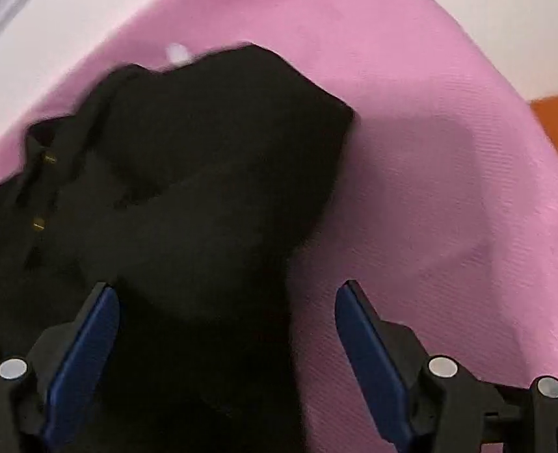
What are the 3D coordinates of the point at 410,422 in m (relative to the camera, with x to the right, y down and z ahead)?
(0.027, 0.039, 0.070)

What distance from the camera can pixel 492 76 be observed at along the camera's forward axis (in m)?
0.128

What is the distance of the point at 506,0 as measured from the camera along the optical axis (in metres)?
0.315

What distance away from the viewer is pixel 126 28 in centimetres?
29.6

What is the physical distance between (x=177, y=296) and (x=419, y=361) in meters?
0.072

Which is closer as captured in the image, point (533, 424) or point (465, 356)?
point (533, 424)

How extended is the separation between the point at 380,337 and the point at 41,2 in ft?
1.172

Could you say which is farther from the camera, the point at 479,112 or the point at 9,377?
the point at 479,112

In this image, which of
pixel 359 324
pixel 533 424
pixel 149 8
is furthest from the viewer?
pixel 149 8

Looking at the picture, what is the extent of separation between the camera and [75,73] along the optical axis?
320 mm

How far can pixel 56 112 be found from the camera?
0.343m

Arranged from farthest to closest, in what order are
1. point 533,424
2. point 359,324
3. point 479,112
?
1. point 479,112
2. point 359,324
3. point 533,424

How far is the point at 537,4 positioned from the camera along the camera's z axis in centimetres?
31.6

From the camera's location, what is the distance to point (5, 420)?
0.178 ft

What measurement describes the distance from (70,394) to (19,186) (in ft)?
0.929

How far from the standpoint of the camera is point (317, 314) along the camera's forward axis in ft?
0.477

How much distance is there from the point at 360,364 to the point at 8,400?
0.268 ft

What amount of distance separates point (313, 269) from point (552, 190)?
91 millimetres

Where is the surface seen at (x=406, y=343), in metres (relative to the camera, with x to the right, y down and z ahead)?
(0.030, 0.028, 0.089)

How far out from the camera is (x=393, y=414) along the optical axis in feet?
0.251

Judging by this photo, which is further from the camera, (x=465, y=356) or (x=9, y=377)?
(x=465, y=356)

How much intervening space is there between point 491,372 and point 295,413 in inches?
2.77

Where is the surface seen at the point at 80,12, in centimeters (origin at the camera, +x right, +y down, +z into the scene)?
(-16.7, -18.4, 28.0)
